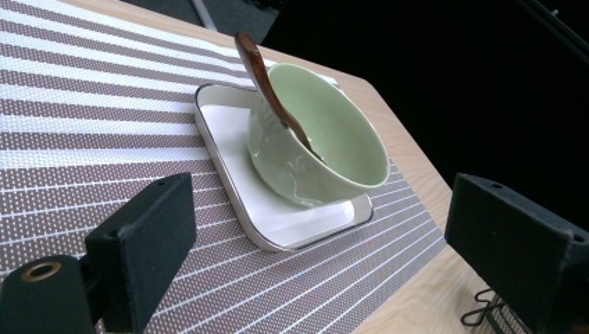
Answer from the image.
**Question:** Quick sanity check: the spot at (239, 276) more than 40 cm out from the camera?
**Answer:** No.

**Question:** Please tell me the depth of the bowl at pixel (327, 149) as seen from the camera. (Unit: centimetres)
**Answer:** About 29.2 cm.

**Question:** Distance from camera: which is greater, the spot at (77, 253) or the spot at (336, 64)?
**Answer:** My answer is the spot at (336, 64).

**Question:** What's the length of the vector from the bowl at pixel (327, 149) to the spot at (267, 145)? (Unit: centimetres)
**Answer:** I get 10.0 cm.

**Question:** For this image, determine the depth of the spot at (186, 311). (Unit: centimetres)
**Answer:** Roughly 15.6 cm from the viewpoint.

